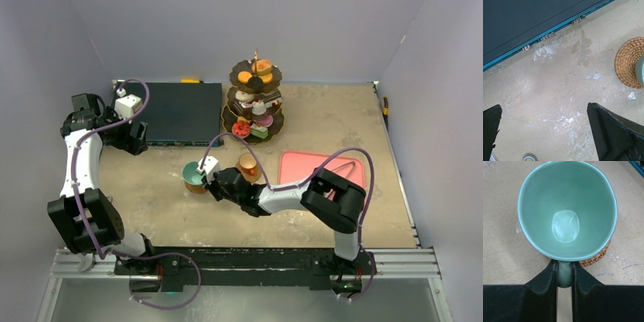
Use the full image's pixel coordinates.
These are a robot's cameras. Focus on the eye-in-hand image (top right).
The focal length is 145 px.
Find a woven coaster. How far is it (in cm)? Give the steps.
Pixel: (629, 60)
Endpoints: (625, 84), (642, 37)
Size in pixels = √((642 − 625)² + (84 − 37)²) = 50 px
Actual size ≈ 10.3 cm
Depth = focal length × actual size ÷ size in pixels = 145 × 10.3 ÷ 50 = 29.9 cm
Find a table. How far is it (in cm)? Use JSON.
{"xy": [550, 87], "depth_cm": 31.0}
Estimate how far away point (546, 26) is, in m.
0.253
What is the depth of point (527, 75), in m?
0.306
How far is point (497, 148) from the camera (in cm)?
32.6
